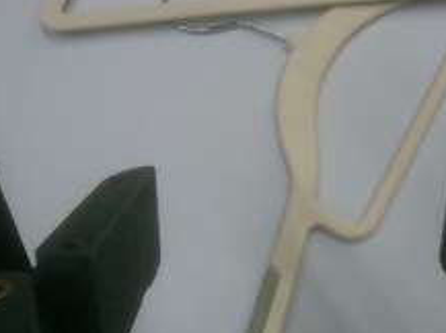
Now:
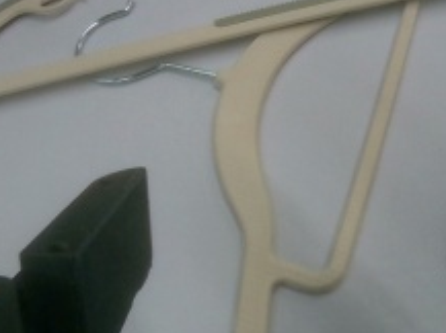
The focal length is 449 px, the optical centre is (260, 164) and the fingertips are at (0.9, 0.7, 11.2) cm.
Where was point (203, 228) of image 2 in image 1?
[256, 170]
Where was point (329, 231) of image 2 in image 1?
[368, 190]
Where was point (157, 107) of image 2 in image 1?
[230, 60]
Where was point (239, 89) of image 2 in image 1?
[306, 54]
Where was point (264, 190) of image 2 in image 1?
[315, 145]
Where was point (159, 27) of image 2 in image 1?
out of view
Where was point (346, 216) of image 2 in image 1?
[385, 181]
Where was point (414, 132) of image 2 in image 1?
out of view
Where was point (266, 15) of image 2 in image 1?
out of view
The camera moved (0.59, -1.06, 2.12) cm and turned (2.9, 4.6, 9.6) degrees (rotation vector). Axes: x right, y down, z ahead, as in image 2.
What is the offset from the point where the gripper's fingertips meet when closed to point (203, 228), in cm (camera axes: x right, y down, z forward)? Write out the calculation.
In image 1: (256, 170)
Lens distortion: small
Corrected for the turn = (256, 170) rotated by (-2.9, -4.6, -9.6) degrees = (223, 196)
Shift in y = 196 − 228 = -32 px
Pixels from centre = 196 − 164 = 32 px
Depth = (focal length × move down − pixels from centre × move ahead) ÷ shift = (449 × (-1.06) − 32 × 2.12) ÷ (-32) = (-475.94 − 67.84) ÷ (-32) = -543.78 ÷ (-32) = 17.0 cm
Right of the camera = (x − centre x) × depth ÷ focal length = (203 − 260) × 17.0 ÷ 449 = -2.2 cm
Down from the camera = (y − centre y) × depth ÷ focal length = (228 − 164) × 17.0 ÷ 449 = 2.4 cm
From the fingertips = (right, down, depth) − fingertips = (-2.2, 2.4, 17.0) − (0.9, 0.7, 11.2) = (-3.1, 1.7, 5.8) cm
Between the fingers? no
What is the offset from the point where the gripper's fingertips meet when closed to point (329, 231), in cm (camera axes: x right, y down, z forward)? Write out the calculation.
In image 1: (368, 190)
Lens distortion: small
Corrected for the turn = (368, 190) rotated by (-2.9, -4.6, -9.6) degrees = (336, 197)
Shift in y = 197 − 231 = -34 px
Pixels from centre = 197 − 164 = 33 px
Depth = (focal length × move down − pixels from centre × move ahead) ÷ shift = (449 × (-1.06) − 33 × 2.12) ÷ (-34) = (-475.94 − 69.96) ÷ (-34) = -545.9 ÷ (-34) = 16.1 cm
Right of the camera = (x − centre x) × depth ÷ focal length = (329 − 260) × 16.1 ÷ 449 = 2.5 cm
Down from the camera = (y − centre y) × depth ÷ focal length = (231 − 164) × 16.1 ÷ 449 = 2.4 cm
From the fingertips = (right, down, depth) − fingertips = (2.5, 2.4, 16.1) − (0.9, 0.7, 11.2) = (1.6, 1.7, 4.9) cm
Between the fingers? no
